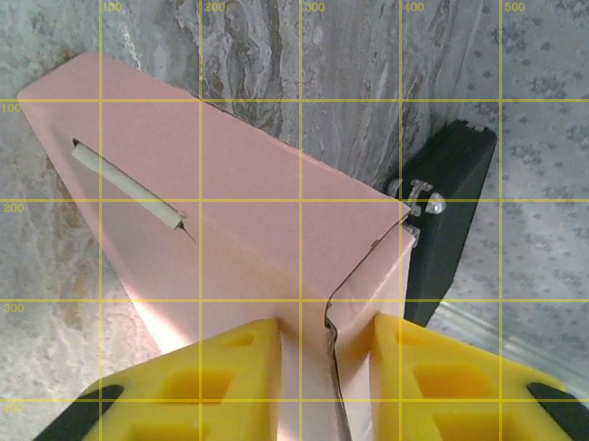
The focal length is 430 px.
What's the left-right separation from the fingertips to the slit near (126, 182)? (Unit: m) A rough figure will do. left: 0.05
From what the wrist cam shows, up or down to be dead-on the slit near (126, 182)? up
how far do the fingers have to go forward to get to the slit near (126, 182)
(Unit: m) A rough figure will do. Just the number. 0.03
